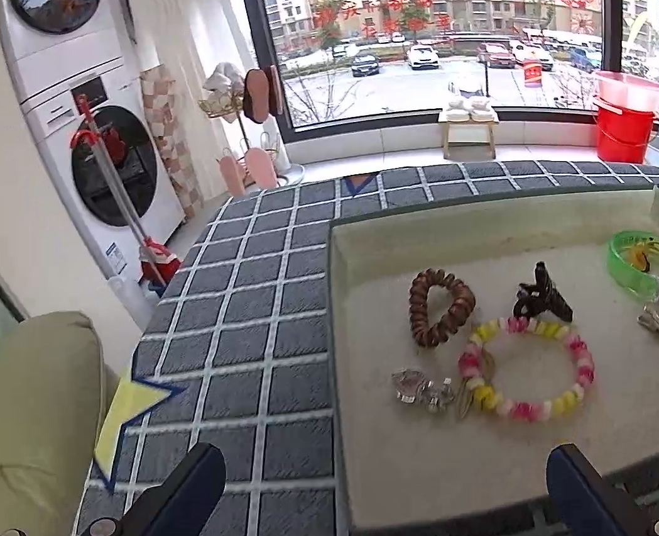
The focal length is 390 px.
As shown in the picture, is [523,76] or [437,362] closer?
[437,362]

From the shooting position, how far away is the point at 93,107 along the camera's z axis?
3.896ft

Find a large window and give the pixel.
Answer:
(444, 12)

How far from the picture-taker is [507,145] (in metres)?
1.775

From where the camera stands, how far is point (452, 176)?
14.51 inches

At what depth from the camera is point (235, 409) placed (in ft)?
0.678

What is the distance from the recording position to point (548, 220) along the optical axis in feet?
0.856

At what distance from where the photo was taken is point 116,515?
6.48 inches

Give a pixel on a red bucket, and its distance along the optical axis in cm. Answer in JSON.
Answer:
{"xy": [626, 125], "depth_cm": 131.7}

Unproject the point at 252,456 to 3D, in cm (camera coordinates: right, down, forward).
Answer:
(-4.2, 9.4, 18.0)

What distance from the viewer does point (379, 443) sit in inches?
6.55

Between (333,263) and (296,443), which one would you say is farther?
(333,263)

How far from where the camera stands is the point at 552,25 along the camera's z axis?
1433 millimetres

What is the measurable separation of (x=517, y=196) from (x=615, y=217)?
0.306ft

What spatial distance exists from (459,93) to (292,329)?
6.279ft

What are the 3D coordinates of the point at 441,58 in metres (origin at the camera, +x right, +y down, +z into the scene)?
(0.511, -1.073, 1.690)

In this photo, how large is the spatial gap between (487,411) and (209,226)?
32.8 cm

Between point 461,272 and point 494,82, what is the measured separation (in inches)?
74.40

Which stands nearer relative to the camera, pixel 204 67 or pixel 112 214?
pixel 112 214
